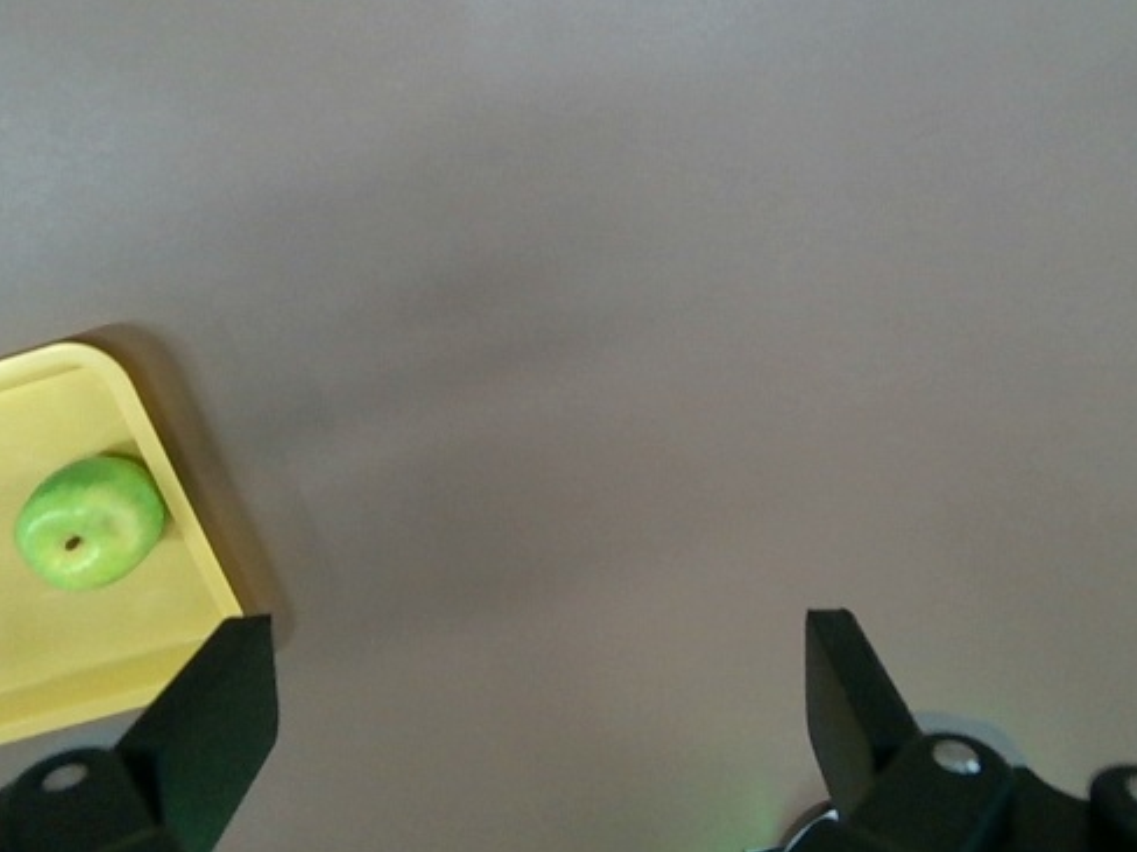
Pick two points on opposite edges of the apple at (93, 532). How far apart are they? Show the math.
Actual size ≈ 7.4 cm
Edge pixels: (63, 471), (116, 577)
Apparent size = √((116 − 63)² + (577 − 471)²) = 119 px
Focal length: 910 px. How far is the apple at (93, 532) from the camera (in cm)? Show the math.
Distance = focal length × actual size / apparent size = 910 × 7.4 / 119 = 56.6 cm
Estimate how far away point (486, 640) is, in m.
0.653
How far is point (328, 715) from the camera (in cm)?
67.2
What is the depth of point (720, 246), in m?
0.565
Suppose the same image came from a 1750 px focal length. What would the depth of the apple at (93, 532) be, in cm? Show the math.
Distance = focal length × actual size / apparent size = 1750 × 7.4 / 119 = 108.8 cm
